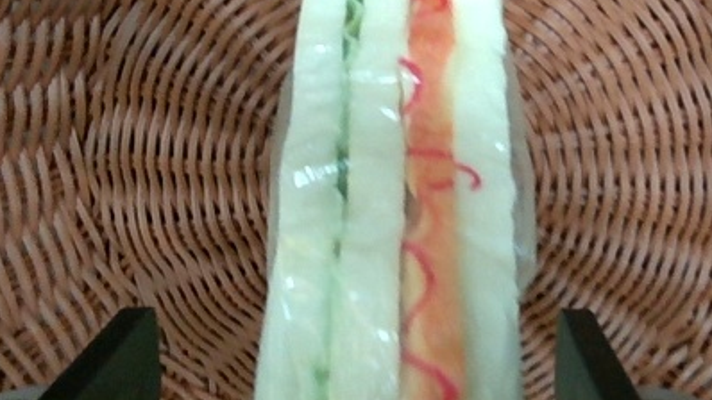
Operator: Which horizontal and vertical shift centers the end effector on the sandwich at (x=396, y=199)?
Robot: 8 millimeters right, 36 millimeters up
Operator: Give the horizontal offset in the image from the fingertips to the basket at (x=52, y=38).
Robot: 99 millimeters left
Operator: After going 40 millimeters forward, am I still short of the basket at (x=52, y=38)?
Robot: Yes
Operator: Seen from my wrist camera, is the basket at (x=52, y=38) above or below my line, and how far?
Robot: 62 millimeters up
